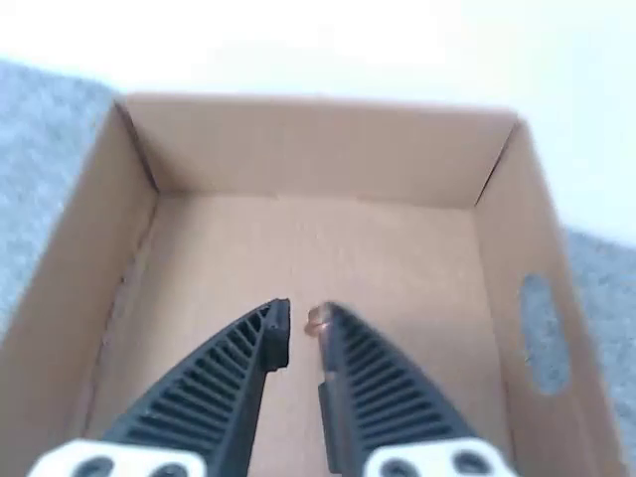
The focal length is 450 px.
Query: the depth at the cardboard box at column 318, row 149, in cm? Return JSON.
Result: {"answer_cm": 22.8}
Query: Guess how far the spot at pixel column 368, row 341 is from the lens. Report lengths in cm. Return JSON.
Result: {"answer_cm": 10.9}
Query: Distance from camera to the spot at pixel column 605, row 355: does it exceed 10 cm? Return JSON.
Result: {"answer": true}
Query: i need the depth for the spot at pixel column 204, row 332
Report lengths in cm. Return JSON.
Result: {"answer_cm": 21.2}
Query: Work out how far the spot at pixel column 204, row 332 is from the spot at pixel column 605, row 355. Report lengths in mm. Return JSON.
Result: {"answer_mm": 164}
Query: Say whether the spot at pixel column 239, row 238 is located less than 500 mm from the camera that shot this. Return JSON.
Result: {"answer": true}
